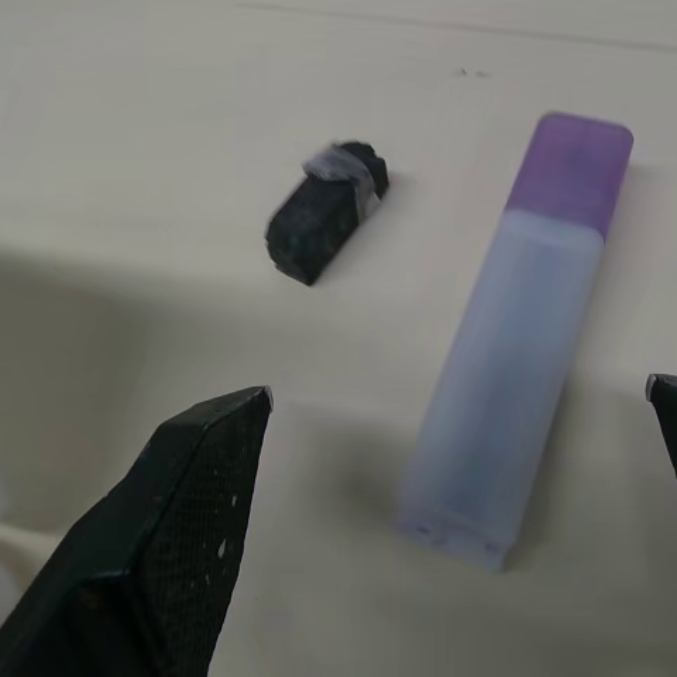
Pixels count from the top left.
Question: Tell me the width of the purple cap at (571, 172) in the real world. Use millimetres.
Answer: Close to 26 millimetres.

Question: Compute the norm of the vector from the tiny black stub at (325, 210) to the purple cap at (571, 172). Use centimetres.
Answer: The distance is about 6.4 centimetres.

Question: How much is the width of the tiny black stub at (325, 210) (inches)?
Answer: I'd say 0.8 inches.

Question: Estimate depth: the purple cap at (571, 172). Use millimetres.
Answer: The camera is 141 millimetres from the purple cap at (571, 172).

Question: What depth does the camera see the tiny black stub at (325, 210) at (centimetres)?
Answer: Maybe 14.4 centimetres.

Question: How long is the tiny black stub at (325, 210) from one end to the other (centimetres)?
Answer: I'd put the tiny black stub at (325, 210) at 4.3 centimetres.

